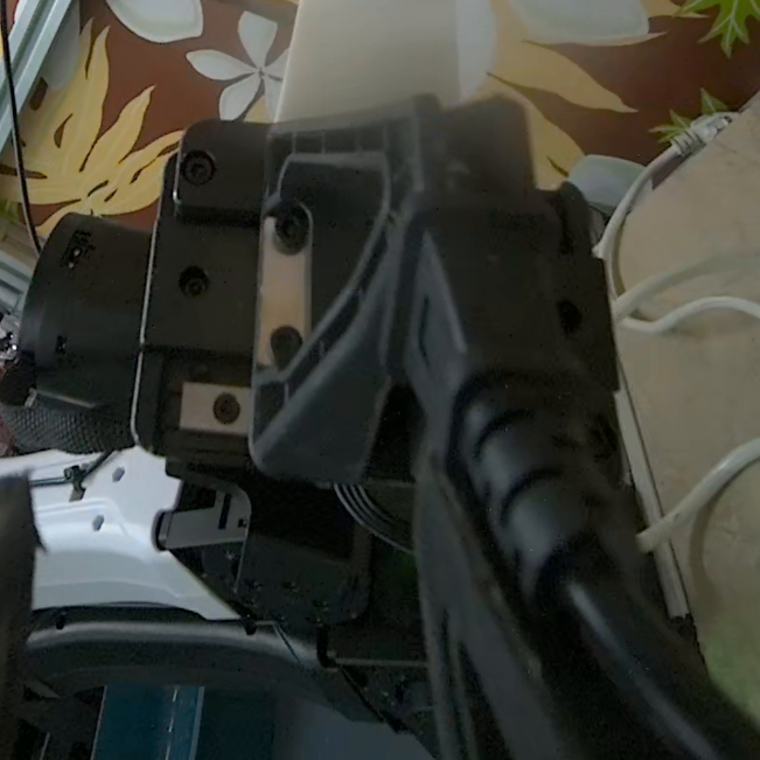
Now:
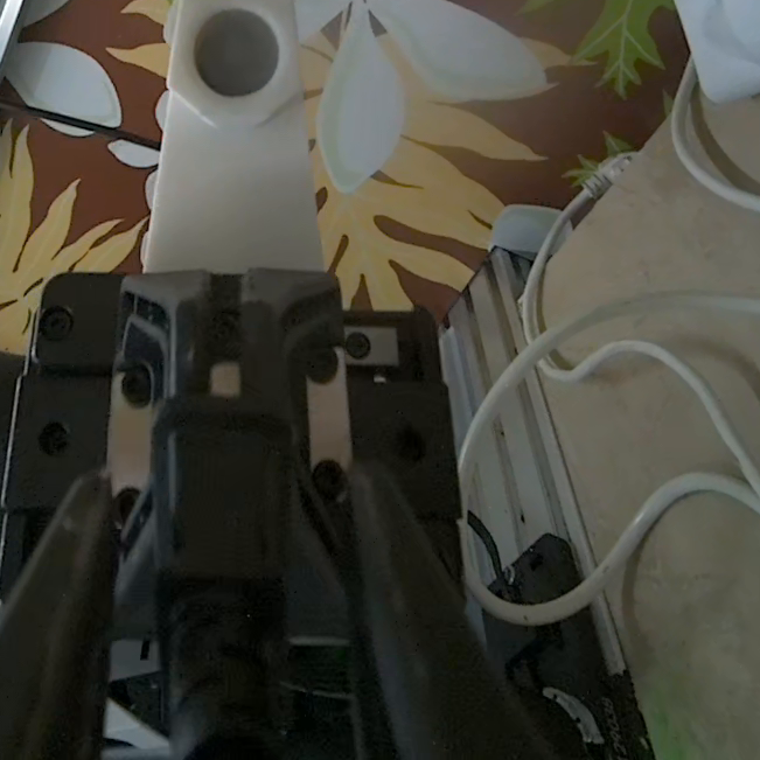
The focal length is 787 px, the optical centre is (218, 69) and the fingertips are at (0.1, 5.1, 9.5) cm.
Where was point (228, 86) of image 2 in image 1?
out of view
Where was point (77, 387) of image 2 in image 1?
[217, 233]
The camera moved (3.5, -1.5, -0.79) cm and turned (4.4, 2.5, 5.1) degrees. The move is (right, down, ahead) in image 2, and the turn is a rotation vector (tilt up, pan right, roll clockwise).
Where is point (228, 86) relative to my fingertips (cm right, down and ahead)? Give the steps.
In image 1: out of view, so can't triangulate
Depth ≈ 21.0 cm
Right of the camera = (x - centre x) * depth / focal length = (228 - 218) * 21.0 / 787 = 0.3 cm
Down from the camera = (y - centre y) * depth / focal length = (86 - 69) * 21.0 / 787 = 0.5 cm
From the fingertips = (right, down, depth) - fingertips = (0.3, 0.5, 21.0) - (0.1, 5.1, 9.5) = (0.2, -4.6, 11.5) cm
Between the fingers? no
